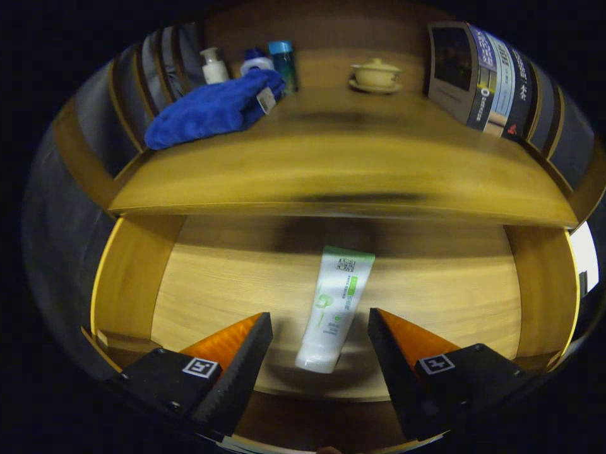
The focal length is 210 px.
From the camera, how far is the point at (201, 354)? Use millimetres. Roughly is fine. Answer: 71
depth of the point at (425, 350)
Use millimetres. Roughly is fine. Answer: 65
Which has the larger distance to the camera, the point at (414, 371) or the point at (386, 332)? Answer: point at (386, 332)
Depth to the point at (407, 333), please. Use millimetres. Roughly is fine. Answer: 83
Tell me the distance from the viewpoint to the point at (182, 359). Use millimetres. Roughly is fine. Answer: 56
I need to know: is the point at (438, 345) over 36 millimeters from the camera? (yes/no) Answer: yes
